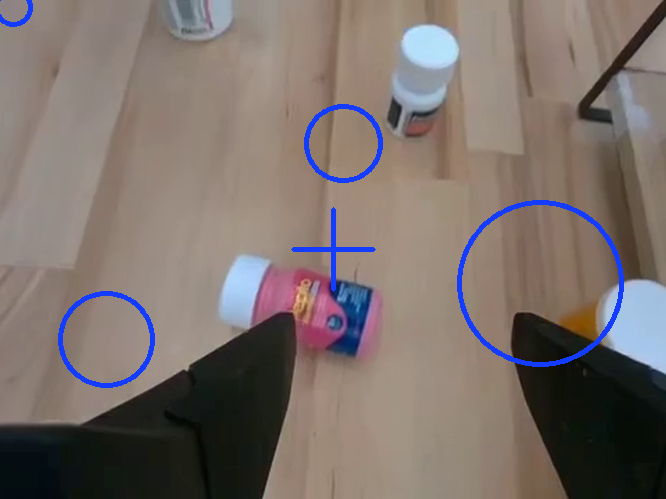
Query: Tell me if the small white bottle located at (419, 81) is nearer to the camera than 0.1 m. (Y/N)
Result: N
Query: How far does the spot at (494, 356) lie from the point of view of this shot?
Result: 0.249 m
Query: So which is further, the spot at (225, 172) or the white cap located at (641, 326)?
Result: The spot at (225, 172)
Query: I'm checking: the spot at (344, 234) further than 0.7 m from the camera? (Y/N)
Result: N
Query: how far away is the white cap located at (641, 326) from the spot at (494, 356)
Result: 0.079 m
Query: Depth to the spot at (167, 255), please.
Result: 0.265 m
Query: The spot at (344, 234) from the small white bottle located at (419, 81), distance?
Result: 0.099 m
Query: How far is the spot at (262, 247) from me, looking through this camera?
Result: 0.269 m
